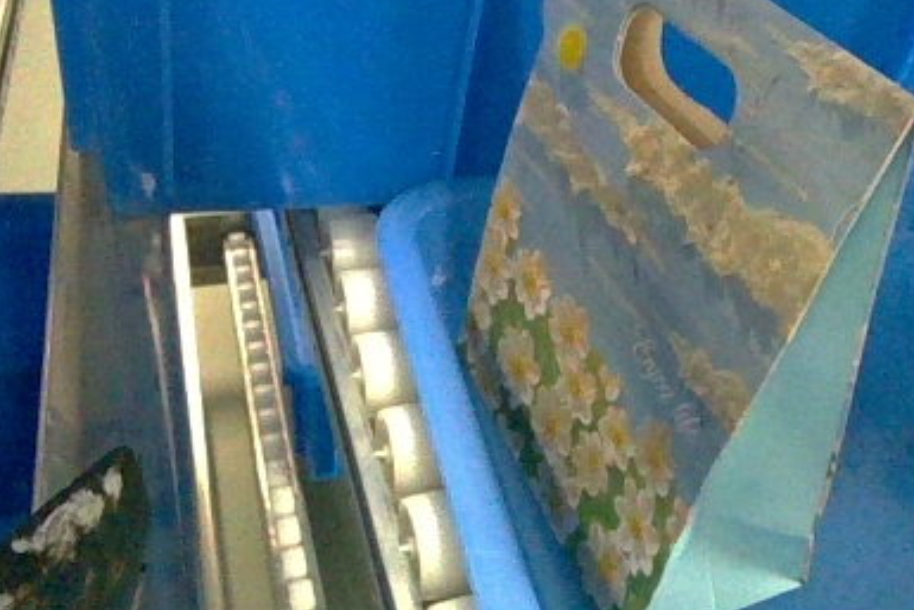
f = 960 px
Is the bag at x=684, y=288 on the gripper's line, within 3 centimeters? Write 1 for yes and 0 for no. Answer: 0
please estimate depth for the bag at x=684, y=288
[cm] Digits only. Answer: 21
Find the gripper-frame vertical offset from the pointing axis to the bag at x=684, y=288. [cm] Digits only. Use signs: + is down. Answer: 4
